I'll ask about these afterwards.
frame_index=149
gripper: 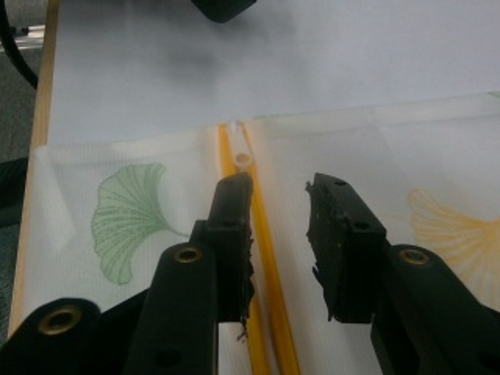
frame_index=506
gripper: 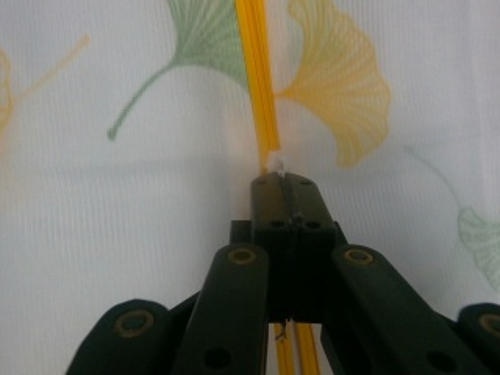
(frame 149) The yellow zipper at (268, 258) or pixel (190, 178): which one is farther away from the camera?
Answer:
Probably pixel (190, 178).
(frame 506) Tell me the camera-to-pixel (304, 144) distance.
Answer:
Pixel (304, 144) sits about 0.109 metres away.
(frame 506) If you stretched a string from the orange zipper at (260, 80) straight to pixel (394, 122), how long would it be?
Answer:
I get 0.051 metres.
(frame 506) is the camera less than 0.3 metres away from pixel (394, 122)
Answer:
yes
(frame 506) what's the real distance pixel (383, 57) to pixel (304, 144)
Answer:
Close to 0.049 metres.
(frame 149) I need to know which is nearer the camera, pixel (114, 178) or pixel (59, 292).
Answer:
The closer one is pixel (59, 292).
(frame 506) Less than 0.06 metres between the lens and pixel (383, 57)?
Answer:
no
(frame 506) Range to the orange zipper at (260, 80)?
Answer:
Depth: 0.123 metres.
